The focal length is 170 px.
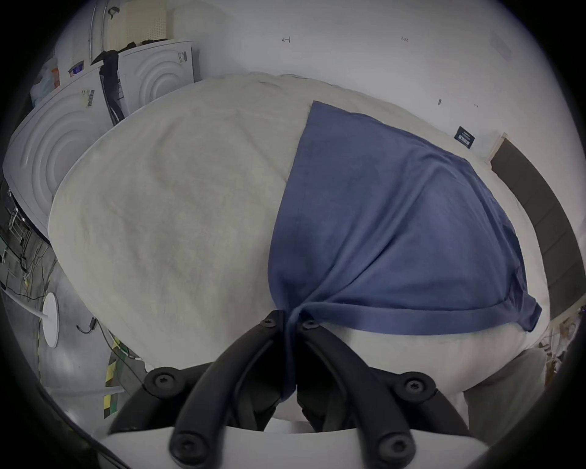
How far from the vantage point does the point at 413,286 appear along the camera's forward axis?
0.16 m

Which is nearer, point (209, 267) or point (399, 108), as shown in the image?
point (209, 267)

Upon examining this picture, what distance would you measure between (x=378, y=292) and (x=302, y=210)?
114mm

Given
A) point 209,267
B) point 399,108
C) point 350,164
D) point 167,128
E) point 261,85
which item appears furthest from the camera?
point 399,108

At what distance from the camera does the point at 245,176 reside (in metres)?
0.19

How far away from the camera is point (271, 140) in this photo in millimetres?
241

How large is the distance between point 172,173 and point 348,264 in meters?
0.24

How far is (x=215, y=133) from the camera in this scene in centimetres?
24.4

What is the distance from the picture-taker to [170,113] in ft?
1.03

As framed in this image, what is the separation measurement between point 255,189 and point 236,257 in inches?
3.17

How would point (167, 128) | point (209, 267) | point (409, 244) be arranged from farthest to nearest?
1. point (167, 128)
2. point (409, 244)
3. point (209, 267)

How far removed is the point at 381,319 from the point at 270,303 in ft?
0.34

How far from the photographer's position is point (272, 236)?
0.16 metres

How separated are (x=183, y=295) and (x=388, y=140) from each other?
422mm

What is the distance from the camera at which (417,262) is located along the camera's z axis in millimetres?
170

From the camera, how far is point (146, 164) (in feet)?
0.64

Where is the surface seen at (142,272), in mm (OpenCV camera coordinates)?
(-147, 36, 126)

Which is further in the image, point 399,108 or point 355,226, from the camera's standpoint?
point 399,108

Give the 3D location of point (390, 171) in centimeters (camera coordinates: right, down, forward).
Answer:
(15.6, -10.2, 23.8)

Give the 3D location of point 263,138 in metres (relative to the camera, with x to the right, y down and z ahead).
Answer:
(-0.047, -0.151, 0.243)

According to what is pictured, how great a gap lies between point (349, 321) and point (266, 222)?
0.12 m

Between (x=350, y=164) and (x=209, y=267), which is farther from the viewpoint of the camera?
(x=350, y=164)

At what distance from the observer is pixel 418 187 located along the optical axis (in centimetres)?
22.6
